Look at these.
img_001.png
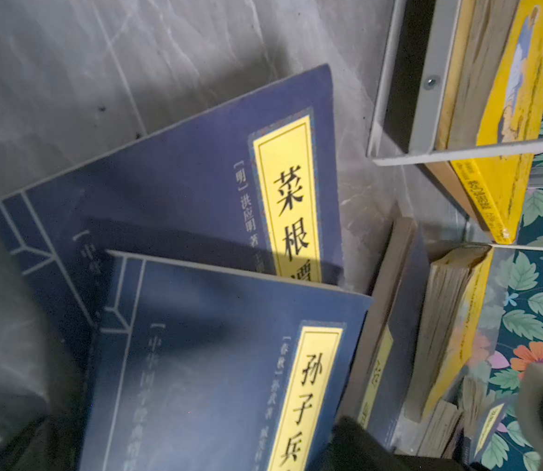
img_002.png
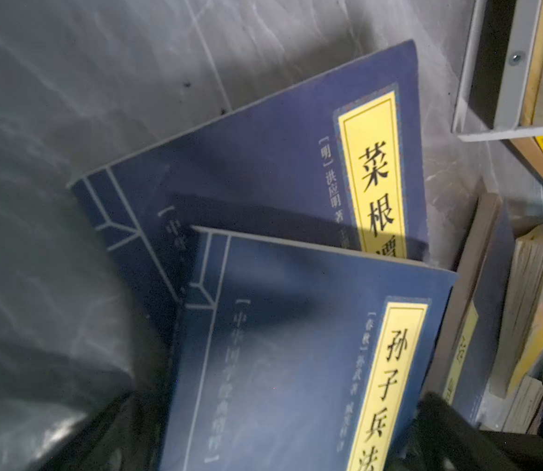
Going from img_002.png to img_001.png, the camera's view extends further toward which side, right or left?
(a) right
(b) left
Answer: (a)
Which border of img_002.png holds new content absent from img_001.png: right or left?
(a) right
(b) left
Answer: (b)
